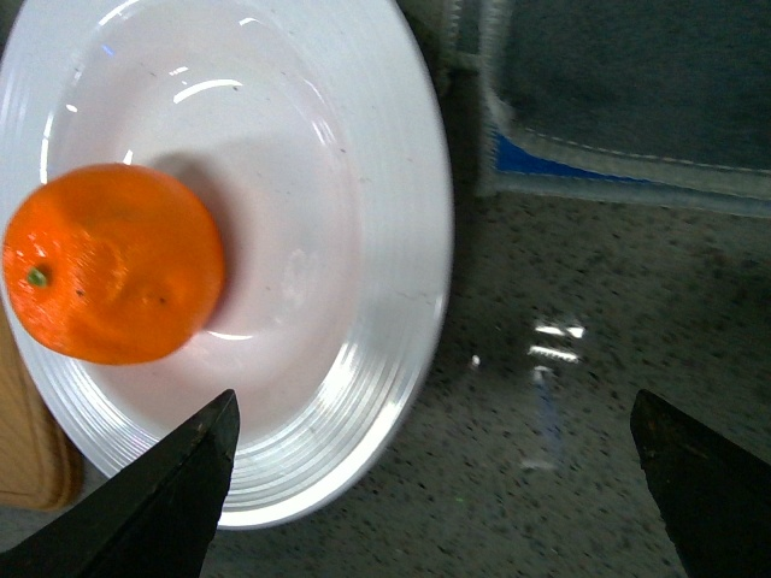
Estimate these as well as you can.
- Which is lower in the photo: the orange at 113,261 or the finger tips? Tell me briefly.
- In the photo, the finger tips appear lower than the orange at 113,261.
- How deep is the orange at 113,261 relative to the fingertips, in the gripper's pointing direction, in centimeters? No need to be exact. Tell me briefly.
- The approach-axis offset between the TCP and the orange at 113,261 is 6 centimeters.
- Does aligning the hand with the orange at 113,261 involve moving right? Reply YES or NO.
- NO
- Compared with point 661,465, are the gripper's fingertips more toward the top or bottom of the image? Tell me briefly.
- The gripper's fingertips are closer to the top edge than point 661,465.
